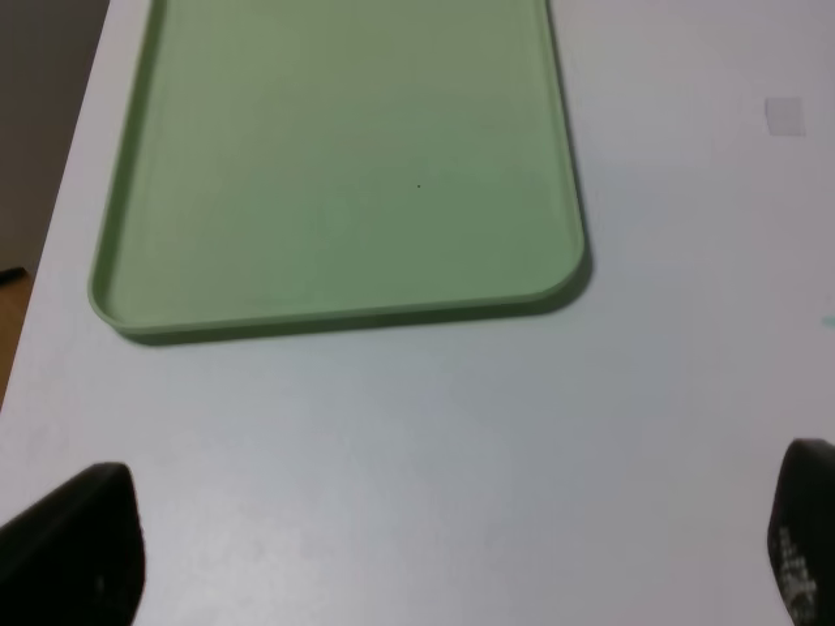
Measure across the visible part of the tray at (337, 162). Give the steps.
Physical span ≈ 26.1 cm
Opposite edges: (115, 169), (572, 169)
Span in pixels = 572 − 115 = 457 px
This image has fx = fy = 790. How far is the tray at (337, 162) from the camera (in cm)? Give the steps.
Depth = focal length × physical span ÷ span in pixels = 790 × 26.1 ÷ 457 = 45.1 cm
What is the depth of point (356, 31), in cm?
51.1
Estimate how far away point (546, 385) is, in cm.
37.6
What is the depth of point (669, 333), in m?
0.384
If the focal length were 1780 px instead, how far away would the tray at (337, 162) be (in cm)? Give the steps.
Depth = focal length × physical span ÷ span in pixels = 1780 × 26.1 ÷ 457 = 101.7 cm
